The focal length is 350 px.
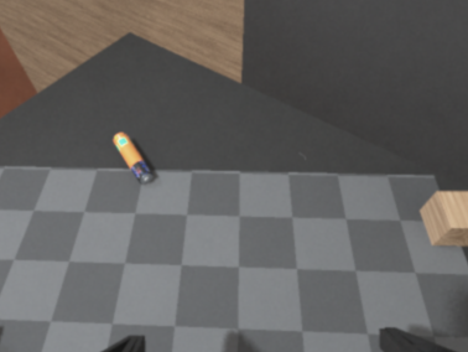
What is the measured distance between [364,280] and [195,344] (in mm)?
100

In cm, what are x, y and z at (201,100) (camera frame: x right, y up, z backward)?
(-2.8, 6.2, -29.0)

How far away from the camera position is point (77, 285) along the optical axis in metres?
0.197

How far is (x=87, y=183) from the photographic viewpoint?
9.36 inches

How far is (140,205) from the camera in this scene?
0.229 meters

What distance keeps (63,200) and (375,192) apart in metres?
0.208

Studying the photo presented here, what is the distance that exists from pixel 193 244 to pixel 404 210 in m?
0.136

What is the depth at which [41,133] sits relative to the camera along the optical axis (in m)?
0.267

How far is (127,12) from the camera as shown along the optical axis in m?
1.737

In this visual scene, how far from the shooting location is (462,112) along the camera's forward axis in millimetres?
445

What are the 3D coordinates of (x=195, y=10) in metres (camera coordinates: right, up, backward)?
(-0.199, 0.833, -1.751)

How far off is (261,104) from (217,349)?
0.185m

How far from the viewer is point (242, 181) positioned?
0.789ft

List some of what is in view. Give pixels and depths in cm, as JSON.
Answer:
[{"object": "block", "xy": [456, 218], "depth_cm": 19.9}, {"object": "battery", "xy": [132, 158], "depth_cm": 23.8}]

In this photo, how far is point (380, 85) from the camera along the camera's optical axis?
485mm
